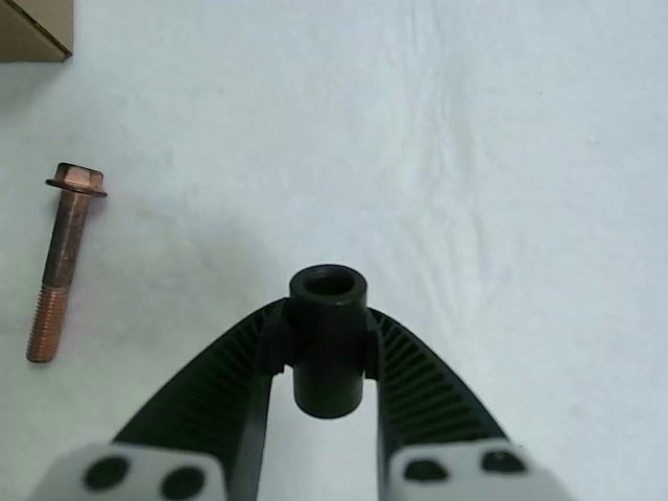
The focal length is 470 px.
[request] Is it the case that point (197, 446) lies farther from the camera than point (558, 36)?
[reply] No.
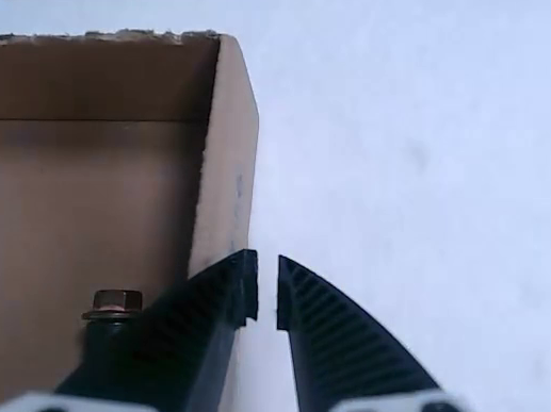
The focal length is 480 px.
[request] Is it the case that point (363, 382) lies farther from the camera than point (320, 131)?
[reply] No.
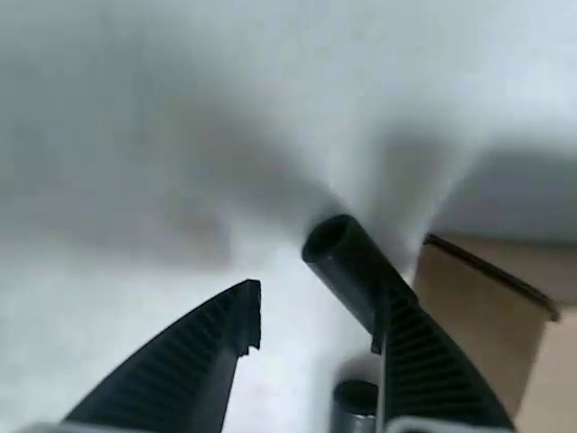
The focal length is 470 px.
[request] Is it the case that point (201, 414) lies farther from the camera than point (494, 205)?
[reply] No.
